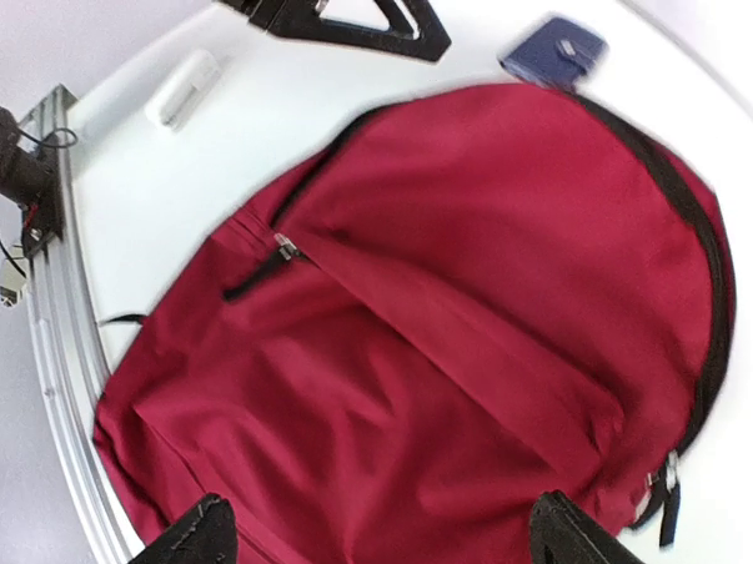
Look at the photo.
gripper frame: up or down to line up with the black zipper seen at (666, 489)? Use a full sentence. In gripper coordinates, pointing straight at the black zipper seen at (666, 489) requires the gripper to move down.
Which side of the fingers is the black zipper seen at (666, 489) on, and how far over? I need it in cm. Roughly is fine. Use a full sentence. Measured sideways from the fingers, the position of the black zipper seen at (666, 489) is 15 centimeters to the right.
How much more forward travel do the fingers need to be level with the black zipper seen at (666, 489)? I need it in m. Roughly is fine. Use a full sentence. Only counting the approach direction, the black zipper seen at (666, 489) is forward of the fingertip plane by 0.06 meters.
